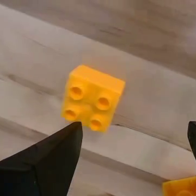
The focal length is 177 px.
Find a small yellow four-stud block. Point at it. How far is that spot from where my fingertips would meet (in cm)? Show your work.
Where the fingertips would meet: at (137, 128), depth ≈ 10.9 cm
Small yellow four-stud block: at (91, 98), depth ≈ 9.9 cm
Ahead = object depth - fingertip depth = 9.9 - 10.9 = -1.0 cm
Right of the fingertips ≈ -2.7 cm
Down from the fingertips ≈ -1.8 cm
Distance = sqrt(ahead^2 + right^2 + down^2) = sqrt((-1.0)^2 + (-2.7)^2 + (-1.8)^2) = 3.4 cm
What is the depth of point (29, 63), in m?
0.120
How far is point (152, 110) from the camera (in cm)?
12.3
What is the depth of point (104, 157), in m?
0.149
